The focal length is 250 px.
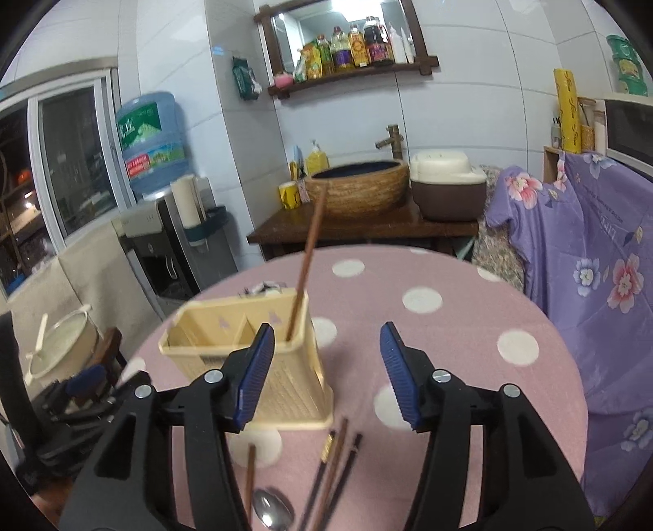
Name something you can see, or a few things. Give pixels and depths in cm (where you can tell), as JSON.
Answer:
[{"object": "pink dotted tablecloth", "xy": [449, 265], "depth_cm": 48.1}, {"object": "cream utensil holder", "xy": [292, 387], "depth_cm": 20.0}, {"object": "loose chopsticks", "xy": [332, 474], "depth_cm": 19.0}, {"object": "metal spoon", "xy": [271, 511]}]

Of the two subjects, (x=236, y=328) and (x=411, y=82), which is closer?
(x=236, y=328)

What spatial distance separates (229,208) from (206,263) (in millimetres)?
238

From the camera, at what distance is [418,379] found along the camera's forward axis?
0.077 m

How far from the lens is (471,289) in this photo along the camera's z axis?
0.400 m

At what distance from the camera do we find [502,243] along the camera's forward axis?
612 millimetres

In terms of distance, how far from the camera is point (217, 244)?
97.2 cm

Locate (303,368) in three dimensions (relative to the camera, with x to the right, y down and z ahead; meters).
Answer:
(-0.019, 0.083, 0.188)

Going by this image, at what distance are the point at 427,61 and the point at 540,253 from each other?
83.5 cm

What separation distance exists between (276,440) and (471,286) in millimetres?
406

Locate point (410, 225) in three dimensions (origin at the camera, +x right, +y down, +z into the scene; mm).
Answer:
(242, -112, 696)

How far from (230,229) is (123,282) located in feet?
1.795

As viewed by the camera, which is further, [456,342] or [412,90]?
[412,90]

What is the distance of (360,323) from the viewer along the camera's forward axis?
39.6cm

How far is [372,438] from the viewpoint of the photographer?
0.739 ft

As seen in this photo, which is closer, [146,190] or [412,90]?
[146,190]

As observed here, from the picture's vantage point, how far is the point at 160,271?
36.61 inches

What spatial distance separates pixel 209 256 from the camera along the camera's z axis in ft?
3.047
